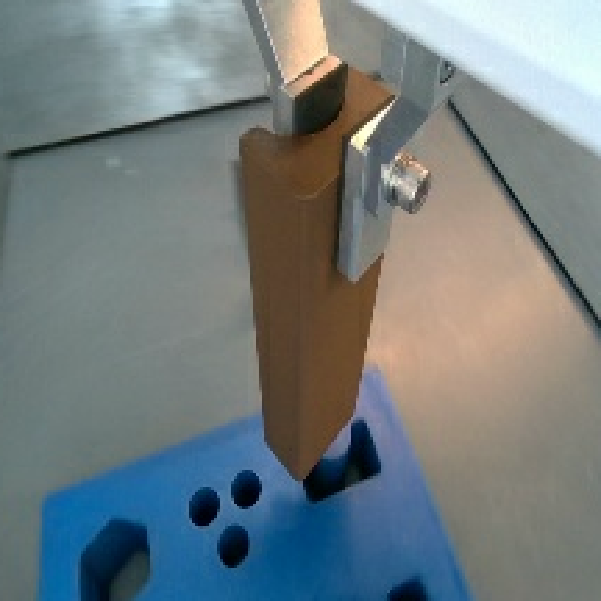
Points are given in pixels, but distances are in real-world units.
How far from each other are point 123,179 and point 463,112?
414 millimetres

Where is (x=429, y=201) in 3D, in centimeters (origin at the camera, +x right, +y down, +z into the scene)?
(14.1, -8.1, 47.4)

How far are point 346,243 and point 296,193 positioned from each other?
2.5 centimetres

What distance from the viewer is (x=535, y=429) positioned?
1.119ft

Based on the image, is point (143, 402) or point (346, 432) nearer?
point (346, 432)

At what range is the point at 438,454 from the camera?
332 millimetres

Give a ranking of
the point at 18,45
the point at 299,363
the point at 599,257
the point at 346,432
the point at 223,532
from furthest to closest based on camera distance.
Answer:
the point at 18,45, the point at 599,257, the point at 346,432, the point at 223,532, the point at 299,363

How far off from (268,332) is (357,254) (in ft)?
0.176

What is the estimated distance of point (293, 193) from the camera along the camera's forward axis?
0.130 meters

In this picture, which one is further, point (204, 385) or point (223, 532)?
point (204, 385)

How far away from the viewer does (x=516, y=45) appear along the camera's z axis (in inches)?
2.61

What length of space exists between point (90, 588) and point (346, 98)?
0.833 feet

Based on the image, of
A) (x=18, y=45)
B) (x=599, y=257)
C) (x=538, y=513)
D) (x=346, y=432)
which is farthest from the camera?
(x=18, y=45)

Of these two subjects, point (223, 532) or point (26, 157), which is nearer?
point (223, 532)

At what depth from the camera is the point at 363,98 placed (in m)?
0.150

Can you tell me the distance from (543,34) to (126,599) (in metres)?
0.317

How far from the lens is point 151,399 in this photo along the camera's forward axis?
359 millimetres

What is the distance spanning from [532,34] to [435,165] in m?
0.463

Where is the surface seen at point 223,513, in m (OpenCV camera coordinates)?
(-0.047, 0.097, 0.263)

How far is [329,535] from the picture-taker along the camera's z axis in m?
0.256

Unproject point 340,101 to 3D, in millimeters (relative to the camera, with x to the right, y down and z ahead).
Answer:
(13, -49, 145)

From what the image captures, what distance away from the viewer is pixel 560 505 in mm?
311

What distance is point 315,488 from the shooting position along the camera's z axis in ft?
1.000
